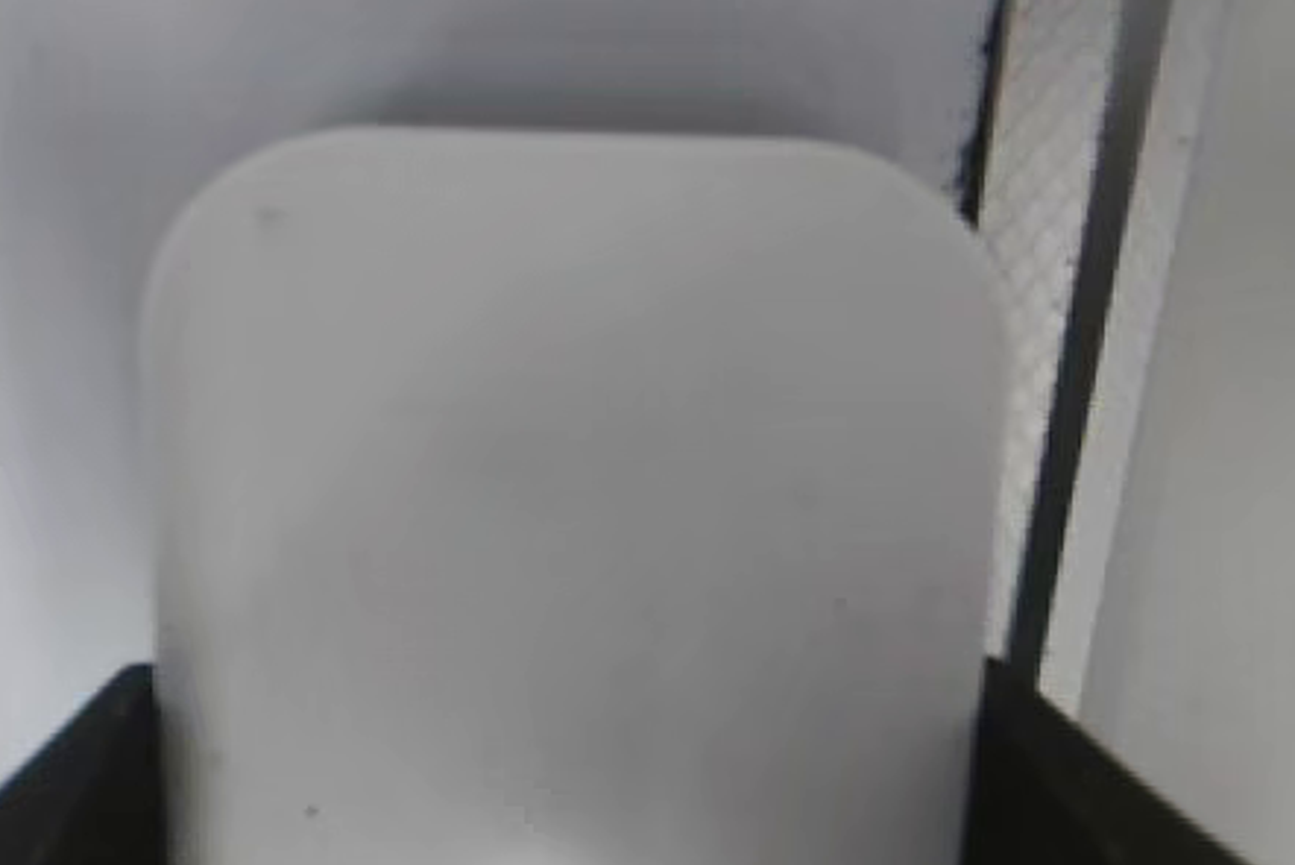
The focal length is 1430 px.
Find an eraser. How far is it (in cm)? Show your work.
Location: (566, 447)
Endpoints: (160, 667), (980, 672)
Span in pixels = √((980 - 160)² + (672 - 667)²) = 820 px
Actual span ≈ 5.9 cm
Distance = focal length · actual span / span in pixels = 1430 · 5.9 / 820 = 10.3 cm
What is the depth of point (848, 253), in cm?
9.7
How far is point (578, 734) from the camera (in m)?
0.103
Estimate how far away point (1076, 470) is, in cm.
13.3
